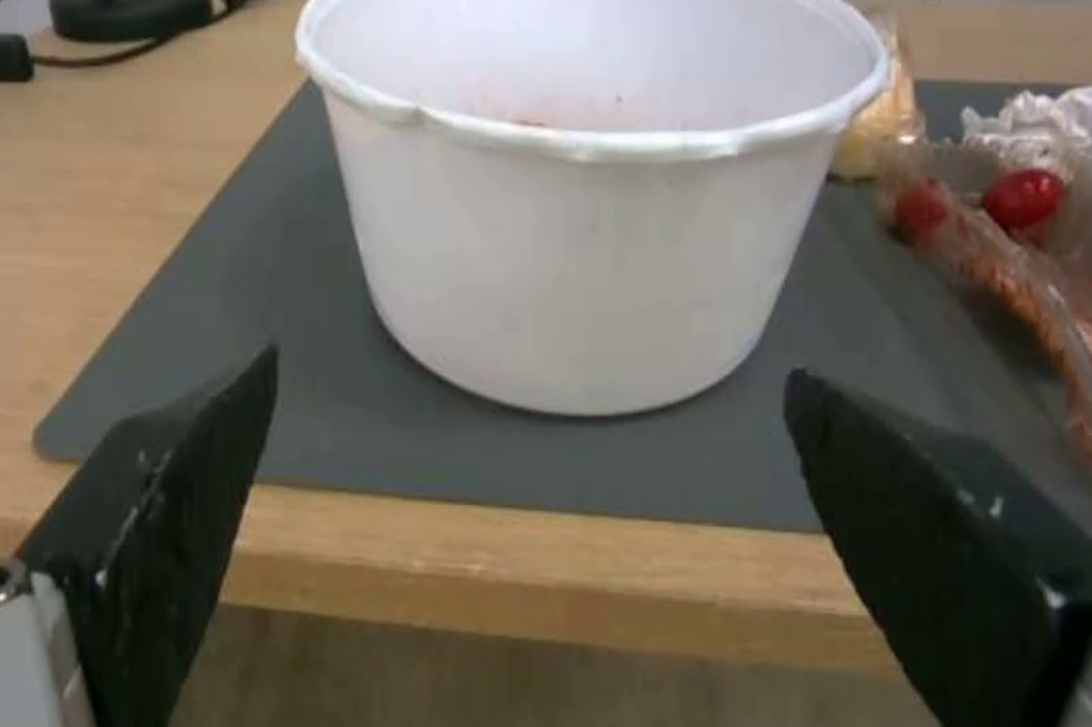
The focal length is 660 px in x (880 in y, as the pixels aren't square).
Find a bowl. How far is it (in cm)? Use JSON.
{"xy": [587, 211], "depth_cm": 19.5}
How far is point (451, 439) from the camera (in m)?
0.245
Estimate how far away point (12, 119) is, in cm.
46.4
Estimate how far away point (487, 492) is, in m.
0.228
